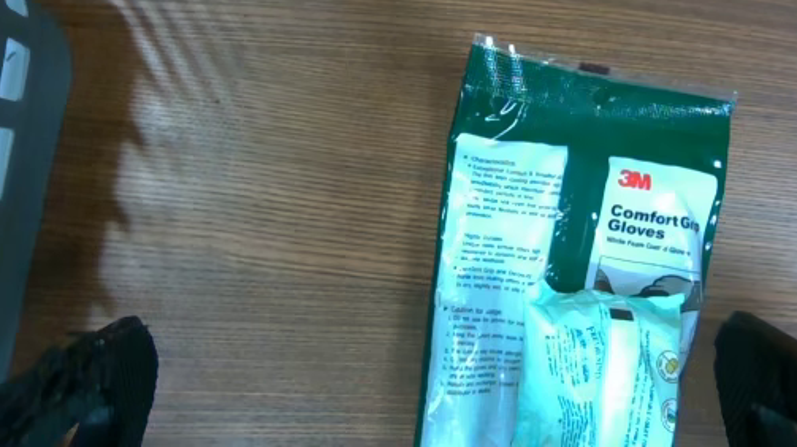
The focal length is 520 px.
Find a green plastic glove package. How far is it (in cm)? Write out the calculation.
Location: (590, 151)
Endpoints: (437, 239), (706, 273)
Apparent size = √((706 - 437)² + (273 - 239)²) = 271 px
True size ≈ 13.0 cm
Distance from the camera = focal length · true size / apparent size = 520 · 13.0 / 271 = 24.9 cm
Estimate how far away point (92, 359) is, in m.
0.074
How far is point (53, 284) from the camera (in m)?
0.223
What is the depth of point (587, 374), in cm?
20.0
